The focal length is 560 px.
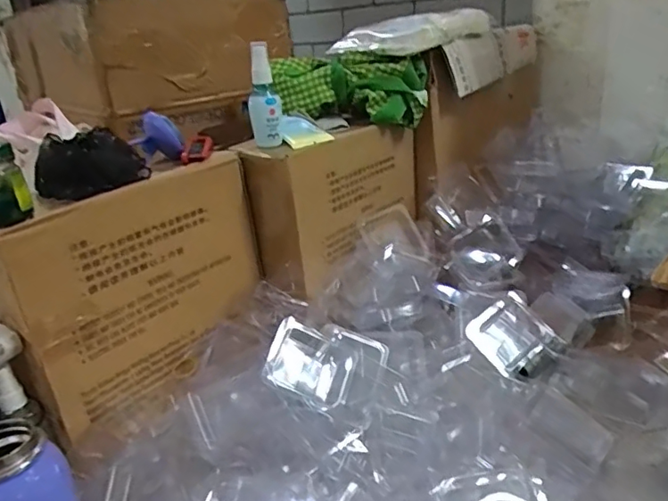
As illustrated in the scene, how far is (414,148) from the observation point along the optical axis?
0.854 metres

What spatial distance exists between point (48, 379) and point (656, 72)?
0.990 metres

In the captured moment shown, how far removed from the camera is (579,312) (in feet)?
2.299

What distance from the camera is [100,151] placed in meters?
0.589

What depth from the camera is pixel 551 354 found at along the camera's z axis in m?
0.656

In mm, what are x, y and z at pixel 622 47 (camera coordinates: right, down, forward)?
(498, -350, 943)

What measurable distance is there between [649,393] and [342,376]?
33.4 centimetres

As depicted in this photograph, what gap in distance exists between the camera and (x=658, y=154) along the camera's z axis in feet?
2.728

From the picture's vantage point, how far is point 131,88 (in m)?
0.889

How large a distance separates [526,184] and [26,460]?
28.82 inches

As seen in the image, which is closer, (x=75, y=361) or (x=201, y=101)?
(x=75, y=361)

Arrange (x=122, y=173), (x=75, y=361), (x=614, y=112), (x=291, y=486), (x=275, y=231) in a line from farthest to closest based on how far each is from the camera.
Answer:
(x=614, y=112), (x=275, y=231), (x=122, y=173), (x=75, y=361), (x=291, y=486)

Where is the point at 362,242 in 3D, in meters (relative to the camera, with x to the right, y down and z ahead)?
(0.041, -0.011, 0.787)

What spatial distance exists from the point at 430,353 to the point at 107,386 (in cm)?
34.7

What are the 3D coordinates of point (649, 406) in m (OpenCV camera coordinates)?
(0.333, 0.165, 0.576)

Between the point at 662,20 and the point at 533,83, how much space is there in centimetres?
21.8

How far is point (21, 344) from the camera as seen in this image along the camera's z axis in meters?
0.550

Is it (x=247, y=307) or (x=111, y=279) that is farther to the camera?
(x=247, y=307)

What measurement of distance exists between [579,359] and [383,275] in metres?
0.256

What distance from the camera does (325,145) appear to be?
0.702m

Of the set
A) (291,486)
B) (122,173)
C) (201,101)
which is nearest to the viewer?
(291,486)

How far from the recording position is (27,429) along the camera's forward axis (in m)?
0.452

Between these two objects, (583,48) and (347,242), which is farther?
(583,48)
